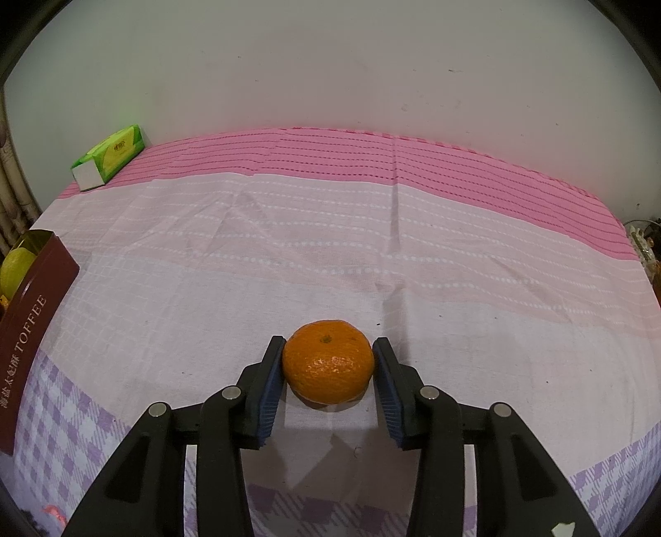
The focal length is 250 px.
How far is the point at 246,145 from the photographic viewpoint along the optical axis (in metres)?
0.294

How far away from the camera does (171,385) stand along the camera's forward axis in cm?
10.9

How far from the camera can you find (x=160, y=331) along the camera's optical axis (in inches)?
5.04

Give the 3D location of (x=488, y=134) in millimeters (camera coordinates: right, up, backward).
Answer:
(233, 215, -273)

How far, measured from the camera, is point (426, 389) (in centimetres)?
7.6

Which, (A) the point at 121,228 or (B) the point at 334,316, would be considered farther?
(A) the point at 121,228

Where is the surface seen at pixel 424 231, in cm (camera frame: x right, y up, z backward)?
(7.3, 3.8, -18.4)

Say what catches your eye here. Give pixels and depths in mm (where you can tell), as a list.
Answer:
- gold tin [39, 289]
- pink checked tablecloth [372, 256]: 166 mm

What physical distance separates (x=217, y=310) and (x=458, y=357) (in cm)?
13.8

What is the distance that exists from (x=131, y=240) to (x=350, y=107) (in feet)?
1.028

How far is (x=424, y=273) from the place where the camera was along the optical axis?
0.157 metres

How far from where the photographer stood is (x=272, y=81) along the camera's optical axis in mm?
272

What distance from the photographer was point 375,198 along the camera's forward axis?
0.693 feet

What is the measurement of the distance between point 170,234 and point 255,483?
193 millimetres

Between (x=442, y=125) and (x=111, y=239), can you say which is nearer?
(x=111, y=239)

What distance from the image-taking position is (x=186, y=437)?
6.0 centimetres

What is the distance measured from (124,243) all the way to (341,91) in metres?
0.320

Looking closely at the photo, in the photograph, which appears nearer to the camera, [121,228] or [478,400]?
[478,400]
